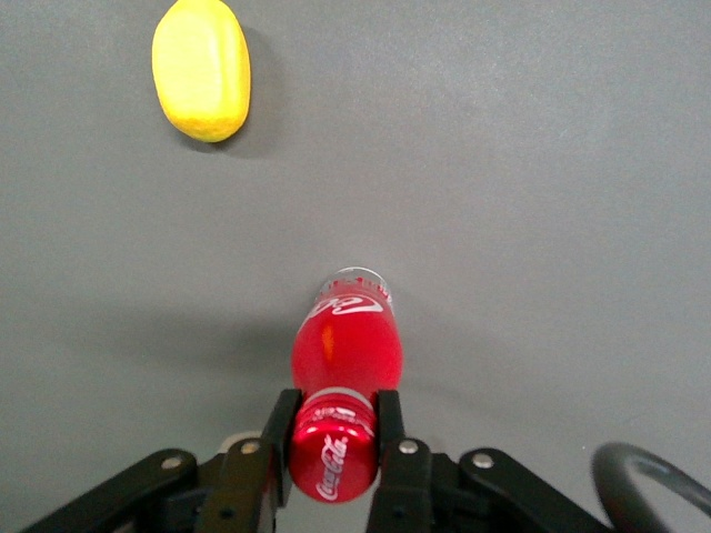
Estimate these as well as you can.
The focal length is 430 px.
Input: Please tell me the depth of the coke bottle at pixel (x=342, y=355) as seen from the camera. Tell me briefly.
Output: Roughly 14.7cm.
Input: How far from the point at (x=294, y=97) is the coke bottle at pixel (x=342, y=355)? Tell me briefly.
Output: Around 19.3cm, point to point.
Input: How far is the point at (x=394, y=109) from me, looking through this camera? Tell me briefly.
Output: Around 27.6cm.
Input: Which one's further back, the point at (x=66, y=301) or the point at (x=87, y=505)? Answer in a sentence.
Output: The point at (x=66, y=301) is further.
